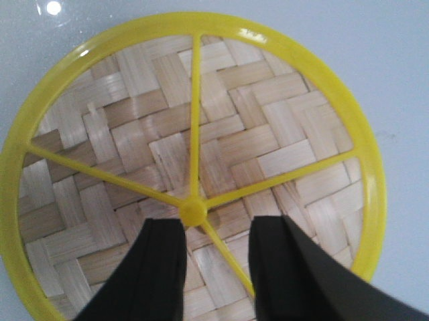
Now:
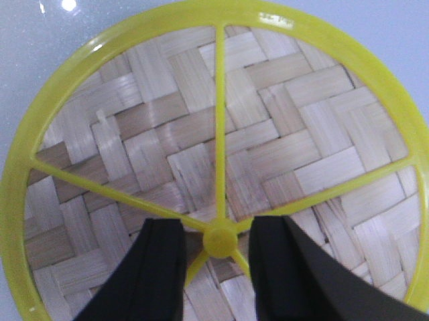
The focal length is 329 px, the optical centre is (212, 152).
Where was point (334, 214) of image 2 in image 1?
[290, 194]
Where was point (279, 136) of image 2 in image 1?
[245, 129]
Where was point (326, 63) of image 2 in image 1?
[286, 70]
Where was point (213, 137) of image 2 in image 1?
[189, 128]
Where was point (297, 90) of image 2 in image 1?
[261, 91]
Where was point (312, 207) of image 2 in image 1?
[271, 188]
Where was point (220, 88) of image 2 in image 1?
[196, 87]
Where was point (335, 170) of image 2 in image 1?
[291, 158]
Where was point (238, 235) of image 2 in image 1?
[208, 210]
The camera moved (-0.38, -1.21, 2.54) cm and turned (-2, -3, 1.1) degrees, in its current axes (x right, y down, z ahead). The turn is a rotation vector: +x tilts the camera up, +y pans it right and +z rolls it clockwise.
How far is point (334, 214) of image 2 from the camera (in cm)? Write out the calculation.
Match in image 1: (290, 194)
Lens distortion: small
Without the rotation = (290, 194) rotated by (2, 3, -1.1) degrees = (309, 181)
Disparity in y = 181 − 214 = -33 px
Pixels from centre = 181 − 152 = 29 px
Depth = (focal length × move down − pixels from centre × move ahead) / disparity = (329 × (-1.21) − 29 × 2.54) / (-33) = (-398.09 − 73.66) / (-33) = -471.75 / (-33) = 14.3 cm
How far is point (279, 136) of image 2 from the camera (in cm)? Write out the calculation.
Match in image 1: (245, 129)
Lens distortion: small
Without the rotation = (245, 129) rotated by (2, 3, -1.1) degrees = (262, 116)
Disparity in y = 116 − 136 = -20 px
Pixels from centre = 116 − 152 = -36 px
Depth = (focal length × move down − pixels from centre × move ahead) / disparity = (329 × (-1.21) − (-36) × 2.54) / (-20) = (-398.09 − (-91.44)) / (-20) = -306.65 / (-20) = 15.3 cm
